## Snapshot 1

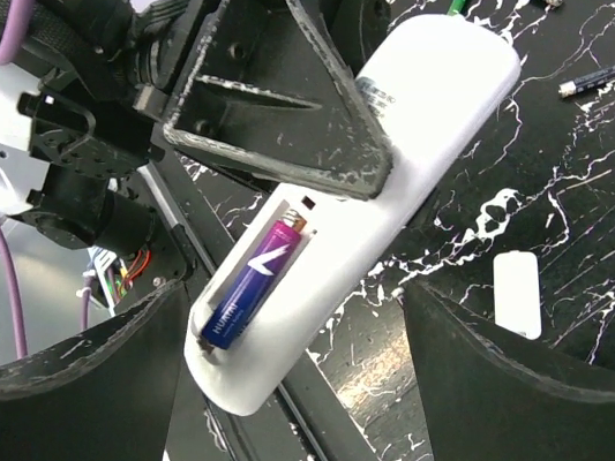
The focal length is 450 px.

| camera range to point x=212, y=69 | 15.7 cm. |
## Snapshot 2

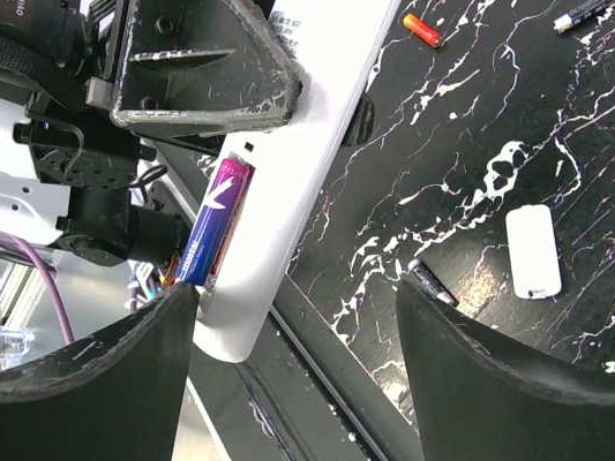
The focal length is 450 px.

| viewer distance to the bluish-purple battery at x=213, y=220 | 14.4 cm. |
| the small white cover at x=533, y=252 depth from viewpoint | 29.0 cm. |
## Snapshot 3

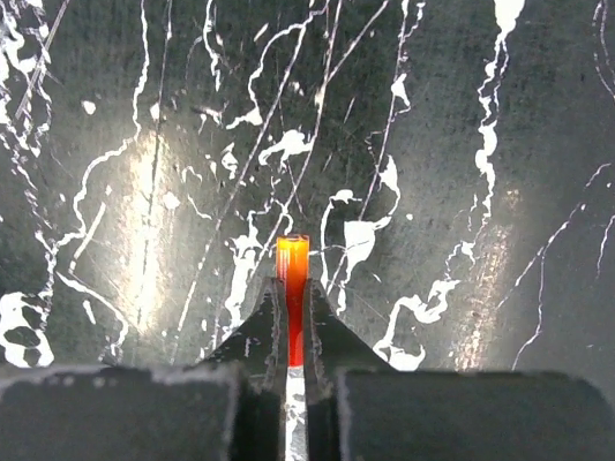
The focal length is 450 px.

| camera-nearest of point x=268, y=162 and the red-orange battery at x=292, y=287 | The red-orange battery at x=292, y=287. |
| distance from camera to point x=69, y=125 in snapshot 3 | 18.1 cm. |
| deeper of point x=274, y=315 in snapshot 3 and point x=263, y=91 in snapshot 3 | Point x=263, y=91 in snapshot 3. |
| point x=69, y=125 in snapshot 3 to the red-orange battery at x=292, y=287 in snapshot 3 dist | 11.8 cm. |
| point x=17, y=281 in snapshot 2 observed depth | 88.8 cm. |
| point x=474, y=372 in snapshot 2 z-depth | 8.3 cm. |
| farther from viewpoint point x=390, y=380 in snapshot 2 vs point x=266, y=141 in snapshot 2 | Point x=390, y=380 in snapshot 2. |
